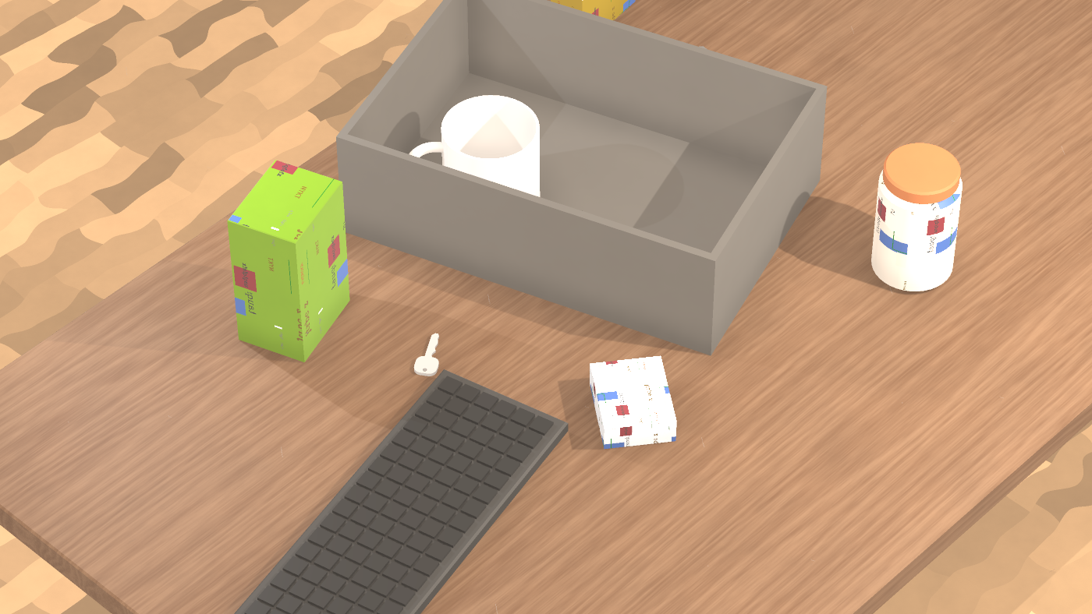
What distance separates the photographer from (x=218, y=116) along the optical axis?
4428mm

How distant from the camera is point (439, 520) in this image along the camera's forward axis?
2.847 meters

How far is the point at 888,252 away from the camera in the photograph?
3.037 metres

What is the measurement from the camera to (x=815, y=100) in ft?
10.085

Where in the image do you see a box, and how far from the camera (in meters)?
(632, 402), 2.929 meters

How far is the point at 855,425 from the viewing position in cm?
294.7

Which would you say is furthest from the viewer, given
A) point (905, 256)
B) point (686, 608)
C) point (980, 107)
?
point (980, 107)

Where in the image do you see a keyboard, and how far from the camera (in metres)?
(413,506), 2.857 metres

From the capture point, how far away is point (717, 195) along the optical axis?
10.347 ft

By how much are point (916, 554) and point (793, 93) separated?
0.497m

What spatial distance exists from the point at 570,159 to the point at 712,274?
305 millimetres

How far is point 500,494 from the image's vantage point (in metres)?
2.870

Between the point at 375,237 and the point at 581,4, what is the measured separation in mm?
344

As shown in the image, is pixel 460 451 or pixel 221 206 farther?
pixel 221 206

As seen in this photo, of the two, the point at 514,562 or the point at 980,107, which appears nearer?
the point at 514,562

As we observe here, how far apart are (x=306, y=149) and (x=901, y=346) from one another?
1.528 metres

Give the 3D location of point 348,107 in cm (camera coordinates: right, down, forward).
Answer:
(-26.5, -26.8, 444.1)

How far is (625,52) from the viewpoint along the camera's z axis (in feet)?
10.387

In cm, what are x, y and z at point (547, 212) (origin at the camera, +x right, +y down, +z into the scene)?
(0.1, -8.5, 297.9)
